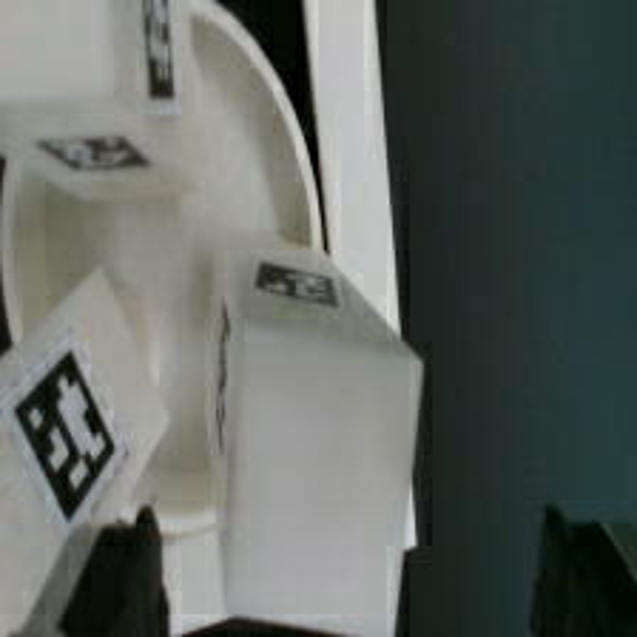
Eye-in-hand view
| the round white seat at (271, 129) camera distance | 15.5 centimetres |
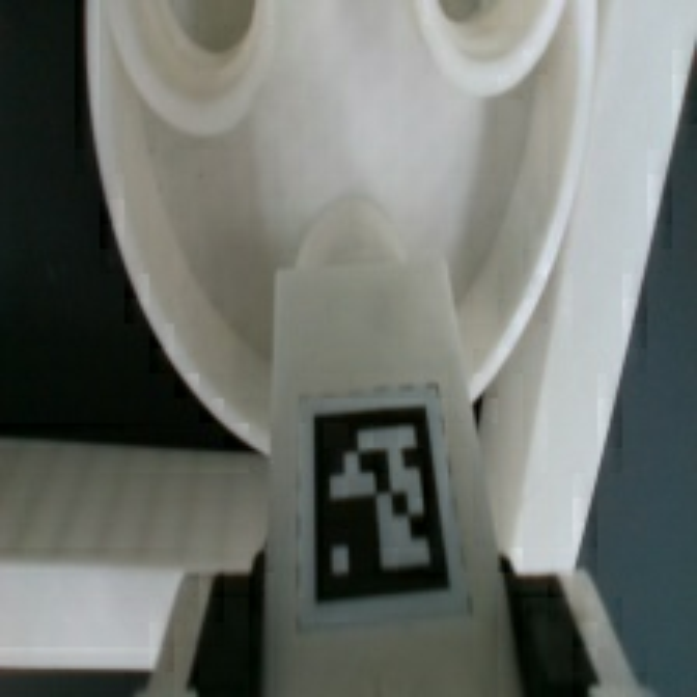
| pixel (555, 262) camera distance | 11.7 centimetres |
